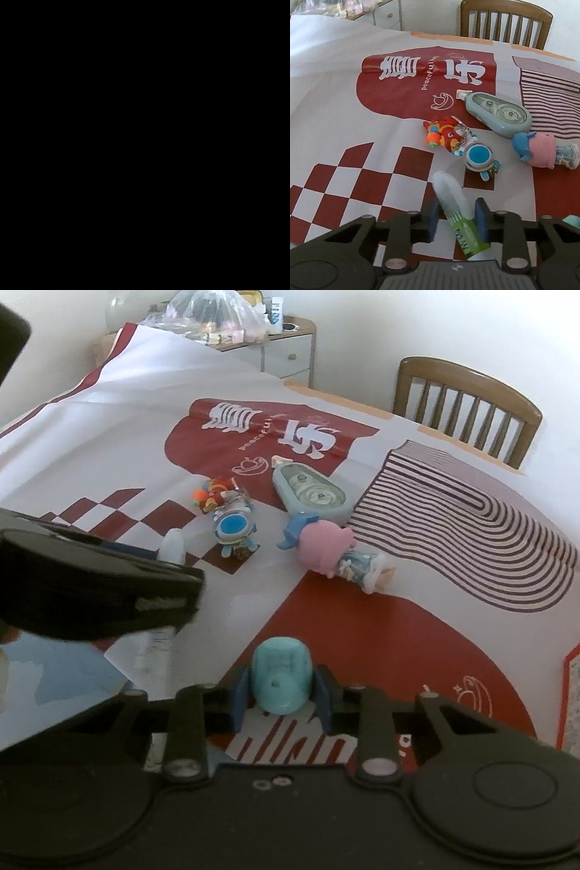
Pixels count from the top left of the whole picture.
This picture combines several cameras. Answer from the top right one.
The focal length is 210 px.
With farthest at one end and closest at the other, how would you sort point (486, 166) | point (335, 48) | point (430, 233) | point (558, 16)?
point (558, 16) → point (335, 48) → point (486, 166) → point (430, 233)

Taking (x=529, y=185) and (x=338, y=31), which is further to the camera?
(x=338, y=31)

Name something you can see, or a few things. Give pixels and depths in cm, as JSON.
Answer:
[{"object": "table", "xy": [321, 85], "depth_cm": 30.1}, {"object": "glue tube", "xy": [456, 207], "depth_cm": 13.9}]

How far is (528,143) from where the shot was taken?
0.575 ft

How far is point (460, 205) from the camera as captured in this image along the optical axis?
0.455 feet

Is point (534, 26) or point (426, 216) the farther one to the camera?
point (534, 26)

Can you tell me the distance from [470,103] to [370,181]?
0.14 metres

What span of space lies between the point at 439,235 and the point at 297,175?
0.545ft

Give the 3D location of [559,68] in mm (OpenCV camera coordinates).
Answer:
(233, -150, 321)

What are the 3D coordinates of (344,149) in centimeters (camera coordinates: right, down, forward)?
(-9.9, 0.4, 20.9)

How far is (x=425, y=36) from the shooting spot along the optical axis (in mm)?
412

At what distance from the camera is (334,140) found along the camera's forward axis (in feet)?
0.72

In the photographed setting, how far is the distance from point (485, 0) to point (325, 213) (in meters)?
0.98

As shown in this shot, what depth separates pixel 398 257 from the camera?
0.200 ft

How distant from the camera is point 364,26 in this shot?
0.46 meters

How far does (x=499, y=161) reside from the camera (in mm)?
193

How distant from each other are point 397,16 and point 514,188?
102.1 cm

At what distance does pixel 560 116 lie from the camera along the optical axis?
0.753 ft
